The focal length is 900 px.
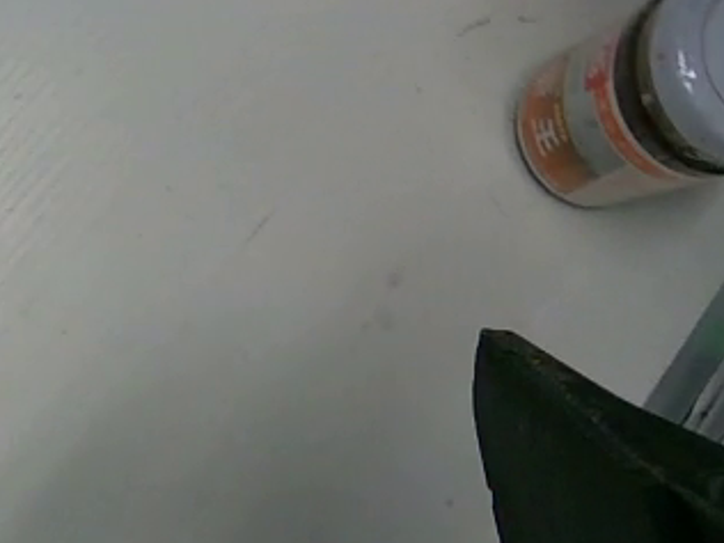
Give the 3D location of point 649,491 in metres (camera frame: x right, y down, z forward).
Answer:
(0.026, 0.020, 0.086)

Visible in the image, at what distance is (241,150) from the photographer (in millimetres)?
312

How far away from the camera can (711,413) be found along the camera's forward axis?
1.224 ft

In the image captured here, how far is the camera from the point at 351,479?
315 millimetres

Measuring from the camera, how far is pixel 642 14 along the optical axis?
0.924ft

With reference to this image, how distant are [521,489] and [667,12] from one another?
0.187 meters

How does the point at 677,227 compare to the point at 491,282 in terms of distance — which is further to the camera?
the point at 677,227

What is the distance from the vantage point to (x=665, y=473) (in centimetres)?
8.9

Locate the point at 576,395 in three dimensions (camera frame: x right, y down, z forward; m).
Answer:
(0.026, 0.015, 0.113)

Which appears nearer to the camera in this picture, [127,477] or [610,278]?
[127,477]

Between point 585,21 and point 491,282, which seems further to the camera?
point 585,21

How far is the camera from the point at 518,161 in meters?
0.347

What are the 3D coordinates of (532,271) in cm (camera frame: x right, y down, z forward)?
(6.3, 0.0, 34.5)

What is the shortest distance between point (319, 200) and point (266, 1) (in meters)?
0.075

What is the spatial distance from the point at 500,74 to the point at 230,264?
12.8cm

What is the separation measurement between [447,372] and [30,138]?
6.57 inches

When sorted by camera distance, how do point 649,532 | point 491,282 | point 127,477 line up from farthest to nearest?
point 491,282 → point 127,477 → point 649,532

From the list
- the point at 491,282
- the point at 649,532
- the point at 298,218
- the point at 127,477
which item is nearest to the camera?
the point at 649,532

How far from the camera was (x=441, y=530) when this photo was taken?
1.065 ft

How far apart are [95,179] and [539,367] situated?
0.209 meters

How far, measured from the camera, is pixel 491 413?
14.1cm

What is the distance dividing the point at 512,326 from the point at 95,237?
0.506ft

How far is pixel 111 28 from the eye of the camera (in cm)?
30.0
